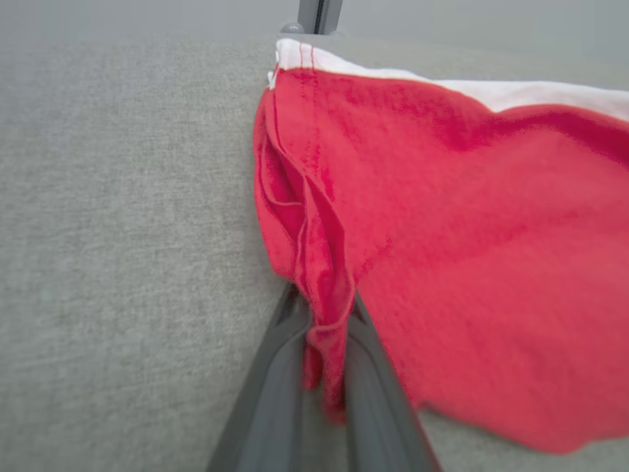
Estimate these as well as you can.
Input: I want to know how far the shorts located at <533, 263> is from the camera. Measure in metres. No need to be exact. Digits only.
Output: 0.11
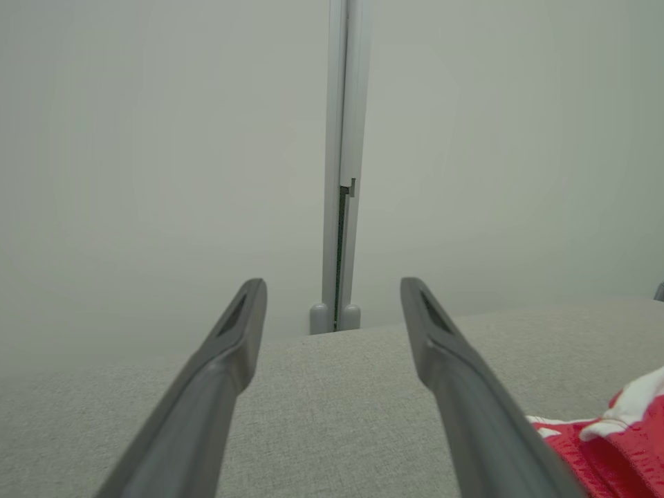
Input: I want to know how far the point at <381, 77> is from the camera. Measure in metres. No need to be exact. Digits only.
Output: 0.59
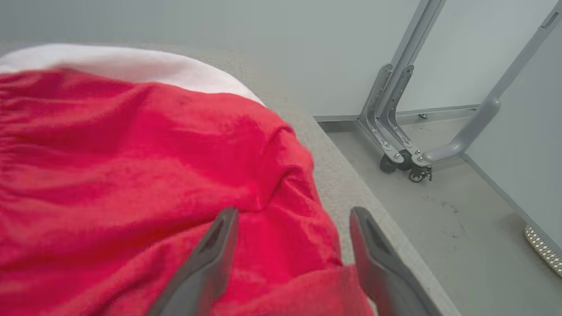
Input: I want to know how far the point at <524, 42> is from the camera. Measure in metres. No need to be exact. Digits only.
Output: 0.91
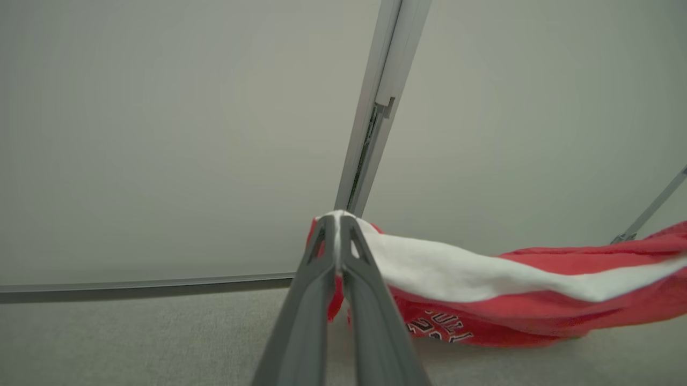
Input: I want to know how far the point at <92, 229> is from the camera. Measure in metres. No need to be exact. Digits only.
Output: 0.39
